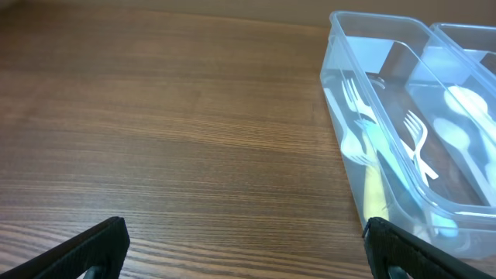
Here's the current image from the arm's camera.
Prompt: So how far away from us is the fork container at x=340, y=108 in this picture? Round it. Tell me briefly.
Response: 30 cm or so.

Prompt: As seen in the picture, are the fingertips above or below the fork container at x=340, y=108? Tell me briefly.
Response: The fingertips appear below the fork container at x=340, y=108 in the picture.

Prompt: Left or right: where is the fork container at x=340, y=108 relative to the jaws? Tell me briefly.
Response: Right, judging by the image.

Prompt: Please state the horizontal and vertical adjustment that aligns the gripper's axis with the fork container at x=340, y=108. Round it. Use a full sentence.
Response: It's 11 cm right and 3 cm down in the gripper's frame.

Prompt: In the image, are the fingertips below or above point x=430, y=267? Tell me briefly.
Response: In the image, the fingertips are above point x=430, y=267.

